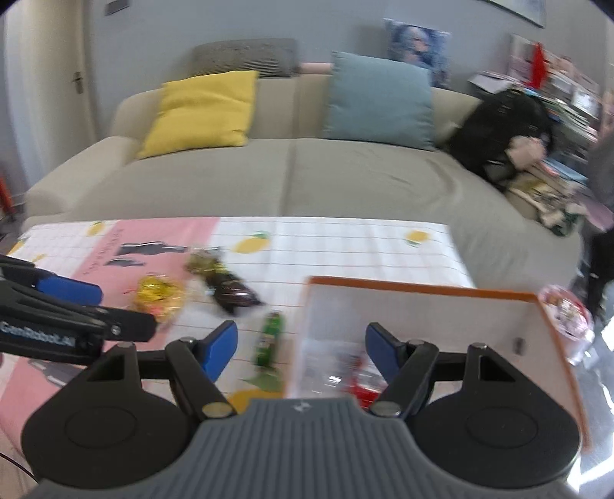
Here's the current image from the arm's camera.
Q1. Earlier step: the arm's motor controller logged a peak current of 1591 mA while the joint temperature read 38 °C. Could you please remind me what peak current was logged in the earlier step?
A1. 1591 mA

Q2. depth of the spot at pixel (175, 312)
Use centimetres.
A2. 38.9

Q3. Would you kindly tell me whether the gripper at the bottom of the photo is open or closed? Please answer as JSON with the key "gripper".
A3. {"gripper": "open"}

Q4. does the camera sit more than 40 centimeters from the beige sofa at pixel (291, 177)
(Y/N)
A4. Y

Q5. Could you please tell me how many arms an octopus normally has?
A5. An octopus normally has eight arms.

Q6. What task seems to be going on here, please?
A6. Putting small items into a box

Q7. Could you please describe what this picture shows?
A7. A black gripper with blue tips is in front of a table holding small items and an open white box with brown edges, with another black arm at the left and a beige sofa with cushions behind.

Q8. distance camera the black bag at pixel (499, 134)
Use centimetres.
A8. 74.7

